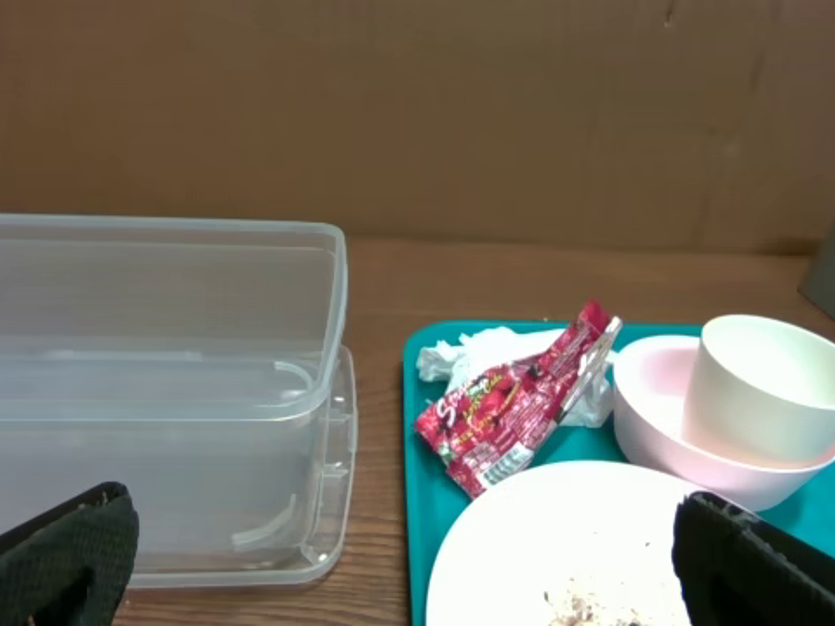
* **the red wrapper at column 489, row 423 horizontal offset from tool tip:** right by 45 millimetres
* **the white cup at column 787, row 418 horizontal offset from tool tip:** right by 175 millimetres
* **the pink bowl at column 653, row 367 horizontal offset from tool tip:** right by 156 millimetres
* **fingertips to the white cup at column 787, row 418 along approach axis:** 141 millimetres
